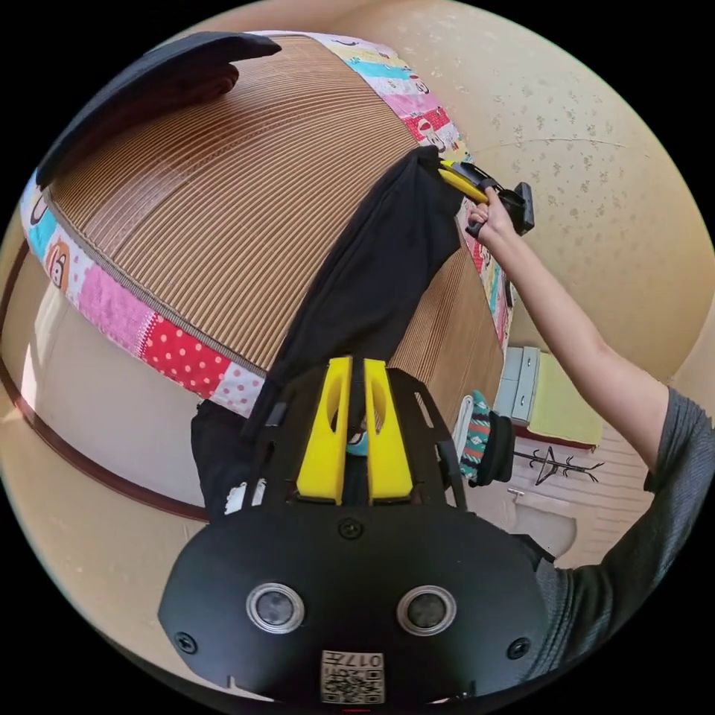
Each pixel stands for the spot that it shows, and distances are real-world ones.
direct distance point [342, 269]–point [414, 232]:
0.241 metres.
lens-to-point [342, 269] distance:
0.328 metres.
distance camera to point [519, 339]:
2.027 metres.
sensor-to-point [549, 373] distance:
1.796 metres.
viewer distance to point [234, 369]:
0.249 metres.
measured depth of point [421, 328]:
0.540 metres.
